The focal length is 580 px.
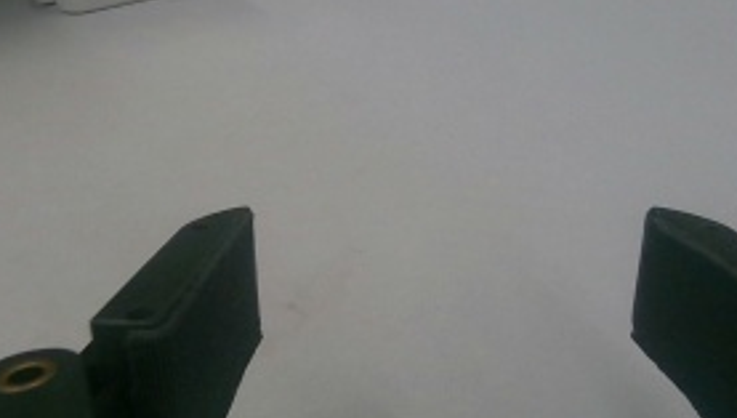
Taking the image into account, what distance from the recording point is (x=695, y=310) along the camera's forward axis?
8.4 cm

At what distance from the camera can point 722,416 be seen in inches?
3.16

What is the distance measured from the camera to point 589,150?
23.2cm

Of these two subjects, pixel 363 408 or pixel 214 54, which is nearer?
pixel 363 408

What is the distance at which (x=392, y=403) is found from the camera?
0.513 feet

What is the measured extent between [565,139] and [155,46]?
22.2 cm

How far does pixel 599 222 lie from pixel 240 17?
0.24 m

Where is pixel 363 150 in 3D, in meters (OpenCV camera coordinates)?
(-0.002, -0.024, 0.239)

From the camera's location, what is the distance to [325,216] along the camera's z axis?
21.2cm

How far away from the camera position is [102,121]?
26.5cm

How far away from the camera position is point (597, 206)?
0.21 metres

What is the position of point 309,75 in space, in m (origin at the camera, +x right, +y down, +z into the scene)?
(-0.029, -0.066, 0.286)

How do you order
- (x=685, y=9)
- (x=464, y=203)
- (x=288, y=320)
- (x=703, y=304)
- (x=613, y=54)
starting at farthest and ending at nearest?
(x=685, y=9), (x=613, y=54), (x=464, y=203), (x=288, y=320), (x=703, y=304)

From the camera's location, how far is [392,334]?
17.3 cm

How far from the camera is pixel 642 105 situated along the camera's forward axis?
0.25m

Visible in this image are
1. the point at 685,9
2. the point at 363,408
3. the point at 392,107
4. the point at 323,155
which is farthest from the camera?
the point at 685,9

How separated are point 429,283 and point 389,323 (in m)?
0.02

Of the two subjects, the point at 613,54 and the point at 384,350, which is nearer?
the point at 384,350

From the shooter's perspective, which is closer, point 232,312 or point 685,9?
point 232,312

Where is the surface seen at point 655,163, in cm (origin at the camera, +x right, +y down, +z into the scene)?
(11.3, -1.8, 22.4)

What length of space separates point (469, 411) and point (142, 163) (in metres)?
0.17

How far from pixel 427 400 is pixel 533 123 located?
0.457ft

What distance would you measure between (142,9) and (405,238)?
25.4cm
